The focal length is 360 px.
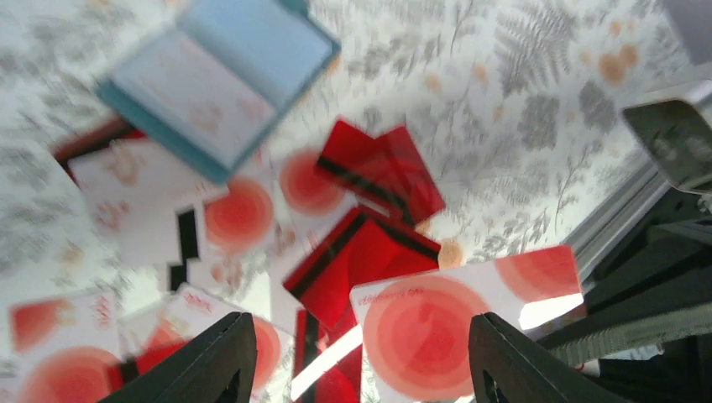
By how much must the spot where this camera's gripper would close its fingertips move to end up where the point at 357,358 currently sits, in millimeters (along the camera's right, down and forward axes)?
(-2, 89, 188)

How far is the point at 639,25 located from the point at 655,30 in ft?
0.094

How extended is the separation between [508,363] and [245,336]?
0.064 metres

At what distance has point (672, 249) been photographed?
0.144 m

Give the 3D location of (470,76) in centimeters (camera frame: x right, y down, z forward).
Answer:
(11.1, -12.1, 35.6)

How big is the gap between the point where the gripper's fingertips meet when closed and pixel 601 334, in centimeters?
9.1

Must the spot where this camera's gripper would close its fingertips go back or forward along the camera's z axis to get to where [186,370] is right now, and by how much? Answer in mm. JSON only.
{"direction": "back", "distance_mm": 30}

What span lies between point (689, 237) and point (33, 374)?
0.352m

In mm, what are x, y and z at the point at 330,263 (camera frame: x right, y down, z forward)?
(-21, 49, 285)

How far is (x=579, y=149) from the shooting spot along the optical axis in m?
0.391

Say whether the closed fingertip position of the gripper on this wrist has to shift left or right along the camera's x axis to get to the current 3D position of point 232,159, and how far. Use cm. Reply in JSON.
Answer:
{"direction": "left", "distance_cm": 9.1}

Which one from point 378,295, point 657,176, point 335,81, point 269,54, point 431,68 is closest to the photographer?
point 378,295

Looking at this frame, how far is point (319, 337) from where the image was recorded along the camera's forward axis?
0.276 metres

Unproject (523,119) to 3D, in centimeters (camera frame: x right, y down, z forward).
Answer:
(17.0, -8.3, 37.1)

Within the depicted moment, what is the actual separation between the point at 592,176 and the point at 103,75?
0.459 meters

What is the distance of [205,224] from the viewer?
0.259 metres

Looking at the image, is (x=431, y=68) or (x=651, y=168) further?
(x=651, y=168)

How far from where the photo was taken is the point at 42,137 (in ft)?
0.773

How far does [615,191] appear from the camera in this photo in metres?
0.400

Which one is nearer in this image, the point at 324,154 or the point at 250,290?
the point at 250,290

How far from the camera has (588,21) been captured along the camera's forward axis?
0.423 meters

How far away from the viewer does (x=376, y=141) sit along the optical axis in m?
0.313

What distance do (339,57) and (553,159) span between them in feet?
0.798

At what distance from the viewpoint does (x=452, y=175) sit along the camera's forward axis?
0.334 meters

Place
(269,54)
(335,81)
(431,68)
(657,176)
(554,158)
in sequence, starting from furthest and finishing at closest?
(657,176), (554,158), (431,68), (335,81), (269,54)

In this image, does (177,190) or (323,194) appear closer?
(177,190)

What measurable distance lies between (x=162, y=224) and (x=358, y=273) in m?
0.148
